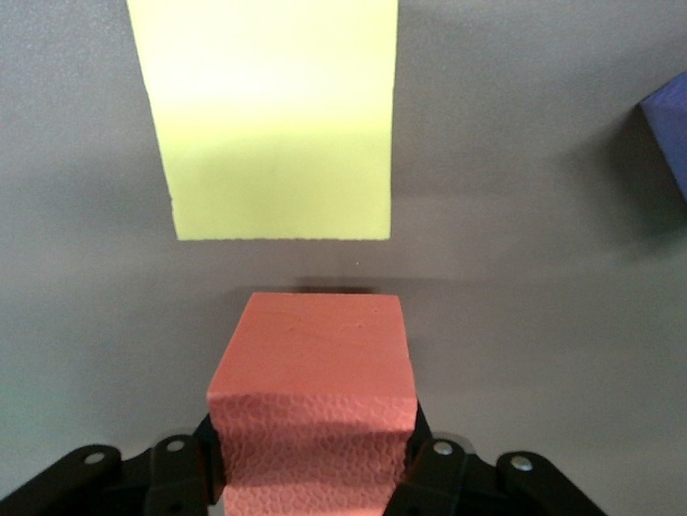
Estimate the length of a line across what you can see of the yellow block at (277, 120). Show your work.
True size ~ 8.3 cm
Edges: (154, 120), (391, 120)
Apparent size = 391 - 154 = 237 px
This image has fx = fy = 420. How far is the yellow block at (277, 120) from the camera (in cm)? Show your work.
Distance from the camera = focal length * true size / apparent size = 420 * 8.3 / 237 = 14.7 cm
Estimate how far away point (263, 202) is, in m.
0.157
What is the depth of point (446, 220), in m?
0.171
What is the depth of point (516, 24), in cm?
13.9
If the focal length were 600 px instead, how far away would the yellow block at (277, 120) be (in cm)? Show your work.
Distance from the camera = focal length * true size / apparent size = 600 * 8.3 / 237 = 21.0 cm
